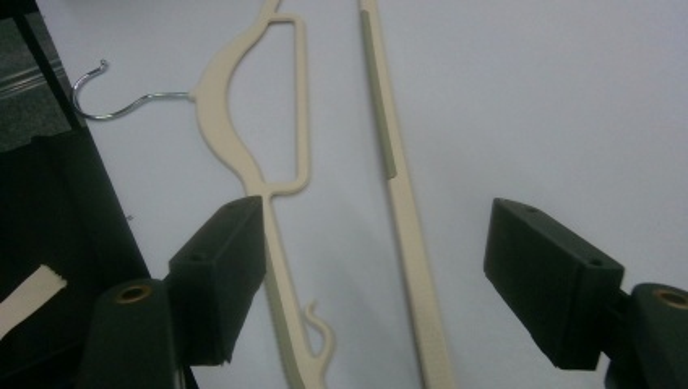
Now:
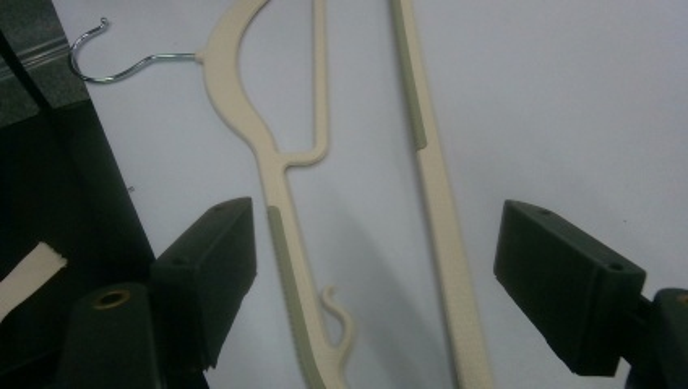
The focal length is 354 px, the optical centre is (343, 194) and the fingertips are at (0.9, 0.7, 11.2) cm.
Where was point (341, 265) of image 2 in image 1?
[321, 283]
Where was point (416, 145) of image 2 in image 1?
[387, 174]
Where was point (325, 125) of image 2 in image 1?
[306, 157]
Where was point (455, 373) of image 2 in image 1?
[422, 376]
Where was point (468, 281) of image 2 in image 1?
[433, 295]
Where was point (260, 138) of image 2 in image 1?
[248, 170]
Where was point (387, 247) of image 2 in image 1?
[361, 267]
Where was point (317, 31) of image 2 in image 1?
[298, 72]
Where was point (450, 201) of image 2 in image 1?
[417, 224]
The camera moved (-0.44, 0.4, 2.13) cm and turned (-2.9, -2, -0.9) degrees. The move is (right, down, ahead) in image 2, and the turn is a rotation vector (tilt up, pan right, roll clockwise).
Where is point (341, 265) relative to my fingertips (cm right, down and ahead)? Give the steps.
In image 1: (321, 283)
Lens distortion: small
Without the rotation = (321, 283) rotated by (2.9, 2, 0.9) degrees = (332, 264)
Parallax in x = 332 − 341 = -9 px, too small to triangulate
Depth by eye ≈ 15.7 cm
Right of the camera = (x − centre x) × depth ÷ focal length = (341 − 343) × 15.7 ÷ 354 = -0.1 cm
Down from the camera = (y − centre y) × depth ÷ focal length = (265 − 194) × 15.7 ÷ 354 = 3.1 cm
Offset = (right, down, depth) − fingertips = (-0.1, 3.1, 15.7) − (0.9, 0.7, 11.2) = (-1.0, 2.4, 4.5) cm
If I closed now, would that point be between the fingertips? no
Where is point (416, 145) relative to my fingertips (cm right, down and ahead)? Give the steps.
In image 1: (387, 174)
Lens distortion: small
Without the rotation = (387, 174) rotated by (2.9, 2, 0.9) degrees = (400, 157)
Parallax in x = 400 − 416 = -16 px
Pixels from centre = 400 − 343 = 57 px
Depth = (focal length × move right − pixels from centre × move ahead) ÷ parallax = (354 × (-0.44) − 57 × 2.13) ÷ (-16) = (-155.76 − 121.41) ÷ (-16) = -277.17 ÷ (-16) = 17.3 cm
Right of the camera = (x − centre x) × depth ÷ focal length = (416 − 343) × 17.3 ÷ 354 = 3.6 cm
Down from the camera = (y − centre y) × depth ÷ focal length = (145 − 194) × 17.3 ÷ 354 = -2.4 cm
Offset = (right, down, depth) − fingertips = (3.6, -2.4, 17.3) − (0.9, 0.7, 11.2) = (2.7, -3.1, 6.1) cm
If I closed now, would that point be between the fingertips? no
